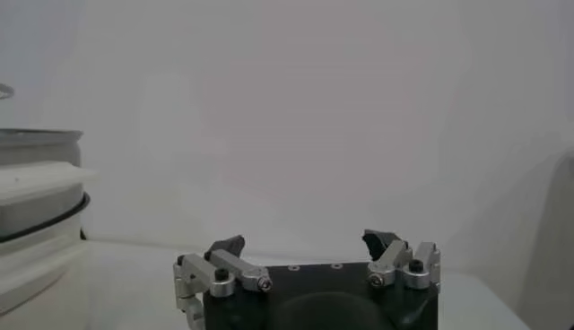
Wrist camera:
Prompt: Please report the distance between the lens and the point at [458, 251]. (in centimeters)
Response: 49.7 cm

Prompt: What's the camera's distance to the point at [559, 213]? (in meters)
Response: 0.462 m

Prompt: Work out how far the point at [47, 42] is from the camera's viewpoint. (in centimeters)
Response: 54.0 cm

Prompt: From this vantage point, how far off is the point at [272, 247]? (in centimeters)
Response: 54.6 cm

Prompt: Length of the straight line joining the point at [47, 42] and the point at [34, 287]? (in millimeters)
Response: 504 mm

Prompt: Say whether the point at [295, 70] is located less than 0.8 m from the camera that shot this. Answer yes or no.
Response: Yes

